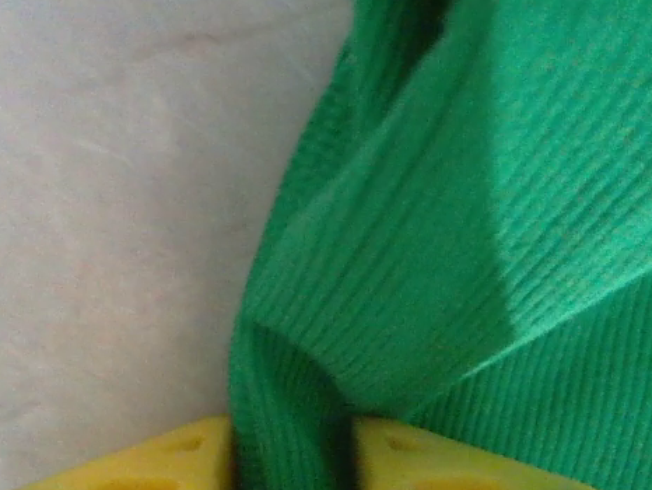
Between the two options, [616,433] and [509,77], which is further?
[616,433]

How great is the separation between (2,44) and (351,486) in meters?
0.077

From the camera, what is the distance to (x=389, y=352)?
82 millimetres

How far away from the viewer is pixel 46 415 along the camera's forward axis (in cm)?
7.9

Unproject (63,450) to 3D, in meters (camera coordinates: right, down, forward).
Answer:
(-0.040, 0.032, 0.082)

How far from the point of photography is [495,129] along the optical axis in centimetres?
6.7

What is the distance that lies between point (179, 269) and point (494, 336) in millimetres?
48

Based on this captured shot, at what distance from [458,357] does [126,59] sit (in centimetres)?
6.4

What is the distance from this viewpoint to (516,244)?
77 millimetres

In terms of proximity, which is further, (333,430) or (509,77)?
(333,430)

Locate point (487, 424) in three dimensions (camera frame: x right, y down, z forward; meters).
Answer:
(0.027, 0.031, 0.095)

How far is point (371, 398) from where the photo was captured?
0.288 ft

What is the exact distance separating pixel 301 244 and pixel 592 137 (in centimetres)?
3.9

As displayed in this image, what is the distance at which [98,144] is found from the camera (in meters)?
0.069

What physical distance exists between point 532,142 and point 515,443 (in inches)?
2.13

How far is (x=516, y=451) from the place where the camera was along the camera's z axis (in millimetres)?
96

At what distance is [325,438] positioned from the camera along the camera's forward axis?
0.277ft

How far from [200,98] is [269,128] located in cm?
1.1

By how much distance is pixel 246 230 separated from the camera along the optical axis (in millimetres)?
82

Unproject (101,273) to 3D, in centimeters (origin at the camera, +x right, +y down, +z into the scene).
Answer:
(-3.1, 0.4, 7.5)

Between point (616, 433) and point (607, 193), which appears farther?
point (616, 433)
